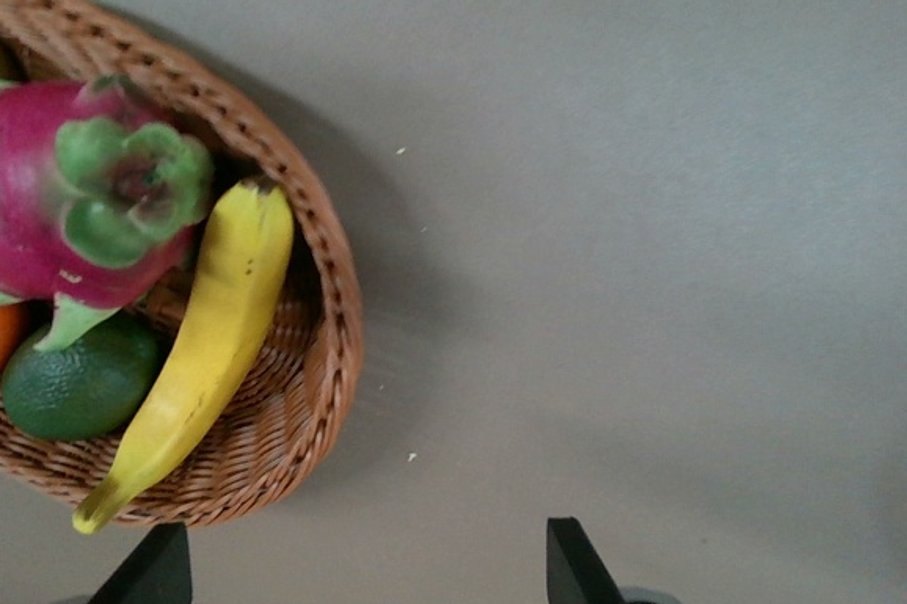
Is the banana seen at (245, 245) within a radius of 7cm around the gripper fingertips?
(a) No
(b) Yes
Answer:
(a)
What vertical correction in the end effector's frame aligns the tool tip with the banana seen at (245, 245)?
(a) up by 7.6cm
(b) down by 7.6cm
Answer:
(a)
